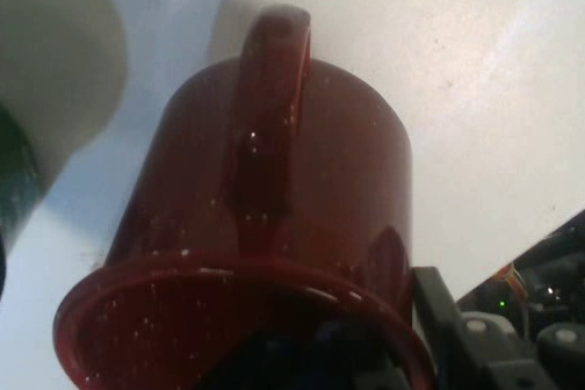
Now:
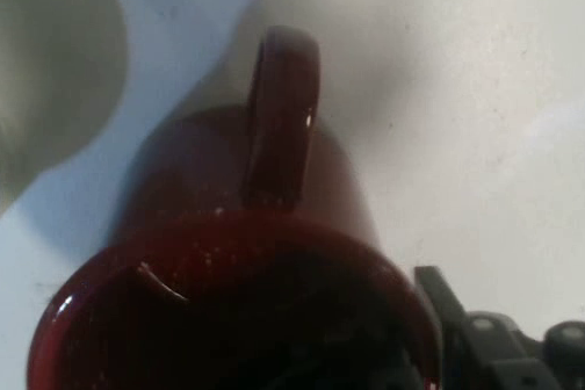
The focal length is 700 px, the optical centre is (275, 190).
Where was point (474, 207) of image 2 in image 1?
[437, 129]
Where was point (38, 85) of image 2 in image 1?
[59, 82]
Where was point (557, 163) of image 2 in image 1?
[500, 79]
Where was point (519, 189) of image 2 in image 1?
[472, 108]
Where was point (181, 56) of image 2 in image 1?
[169, 38]
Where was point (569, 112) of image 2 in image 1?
[499, 32]
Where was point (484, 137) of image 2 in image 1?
[432, 67]
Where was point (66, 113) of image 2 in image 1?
[84, 102]
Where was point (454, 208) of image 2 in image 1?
[420, 133]
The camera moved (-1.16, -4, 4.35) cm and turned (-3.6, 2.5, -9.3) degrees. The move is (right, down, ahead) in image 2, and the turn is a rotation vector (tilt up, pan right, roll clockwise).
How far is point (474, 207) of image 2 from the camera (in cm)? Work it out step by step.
Match in image 1: (437, 129)
Lens distortion: small
Corrected for the turn = (437, 129) rotated by (3.6, -2.5, 9.3) degrees = (417, 110)
Parallax in y = 110 − 207 = -97 px
Pixels from centre = 110 − 190 = -80 px
Depth = (focal length × move down − pixels from centre × move ahead) / parallax = (700 × (-4) − (-80) × 4.35) / (-97) = (-2800 − (-348)) / (-97) = -2452 / (-97) = 25.3 cm
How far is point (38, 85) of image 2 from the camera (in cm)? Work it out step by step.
Match in image 1: (59, 82)
Lens distortion: small
Corrected for the turn = (59, 82) rotated by (3.6, -2.5, 9.3) degrees = (47, -2)
Parallax in y = -2 − 85 = -87 px
Pixels from centre = -2 − 190 = -192 px
Depth = (focal length × move down − pixels from centre × move ahead) / parallax = (700 × (-4) − (-192) × 4.35) / (-87) = (-2800 − (-835.2)) / (-87) = -1964.8 / (-87) = 22.6 cm
